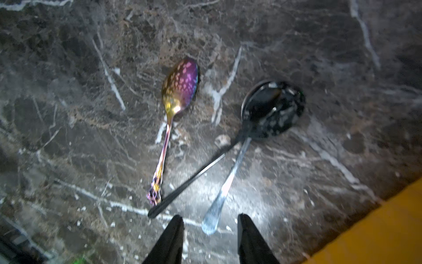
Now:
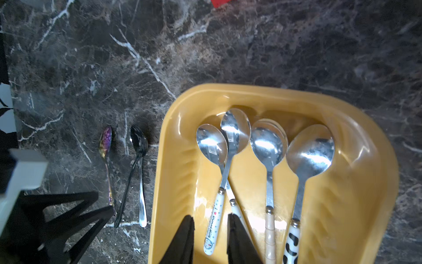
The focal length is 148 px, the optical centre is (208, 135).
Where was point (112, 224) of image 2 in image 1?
[143, 211]
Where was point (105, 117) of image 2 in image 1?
[186, 40]
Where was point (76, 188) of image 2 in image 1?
[77, 138]
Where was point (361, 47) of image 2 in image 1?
out of view
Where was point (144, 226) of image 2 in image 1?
[208, 231]
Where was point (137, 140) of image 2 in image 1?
[265, 110]
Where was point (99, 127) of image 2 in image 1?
[166, 54]
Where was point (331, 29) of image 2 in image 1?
out of view
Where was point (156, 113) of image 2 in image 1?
[315, 75]
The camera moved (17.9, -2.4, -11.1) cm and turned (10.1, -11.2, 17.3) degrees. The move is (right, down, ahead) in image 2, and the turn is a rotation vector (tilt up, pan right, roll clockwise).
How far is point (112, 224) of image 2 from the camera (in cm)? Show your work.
Same point in image 1: (143, 211)
Lens distortion: small, but non-square pixels can throw off triangulation
Estimated depth ≈ 29.6 cm
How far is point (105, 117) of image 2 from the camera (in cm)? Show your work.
Same point in image 1: (186, 40)
Lens distortion: small, but non-square pixels can throw off triangulation
Estimated depth ≈ 27.5 cm
